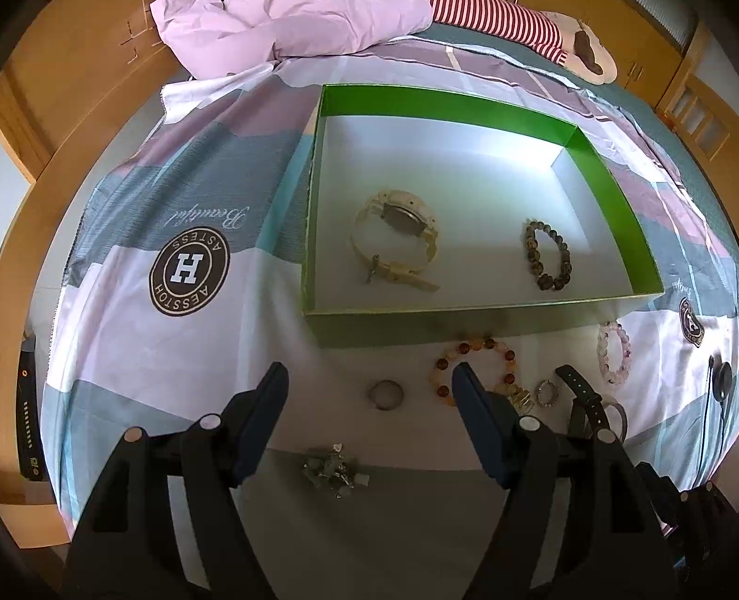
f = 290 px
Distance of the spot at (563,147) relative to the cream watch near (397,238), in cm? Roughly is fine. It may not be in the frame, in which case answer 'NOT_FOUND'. 24
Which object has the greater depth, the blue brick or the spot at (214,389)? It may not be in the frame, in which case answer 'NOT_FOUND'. NOT_FOUND
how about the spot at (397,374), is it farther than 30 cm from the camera no
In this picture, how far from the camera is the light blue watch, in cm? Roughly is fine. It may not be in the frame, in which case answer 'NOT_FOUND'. NOT_FOUND
